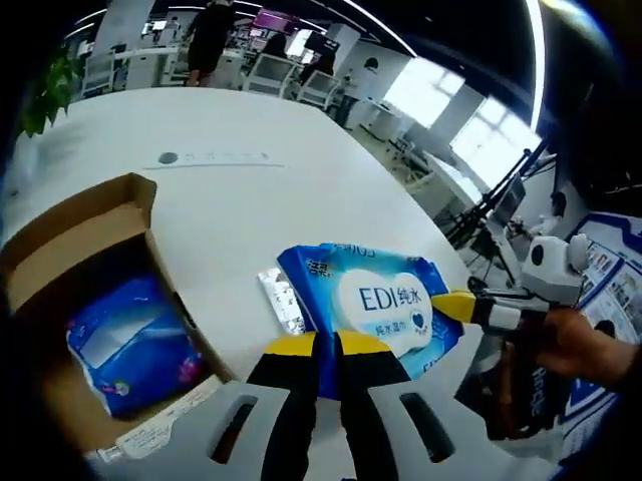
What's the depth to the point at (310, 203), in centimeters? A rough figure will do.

Maybe 40 centimeters.

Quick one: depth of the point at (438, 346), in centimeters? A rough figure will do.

I'd estimate 15 centimeters.

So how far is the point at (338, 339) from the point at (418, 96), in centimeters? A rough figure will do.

~587 centimeters

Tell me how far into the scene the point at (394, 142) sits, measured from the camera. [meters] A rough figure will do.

Its depth is about 4.33 meters.

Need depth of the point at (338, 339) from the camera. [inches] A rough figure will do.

It's about 4 inches away.

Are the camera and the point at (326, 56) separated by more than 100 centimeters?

Yes

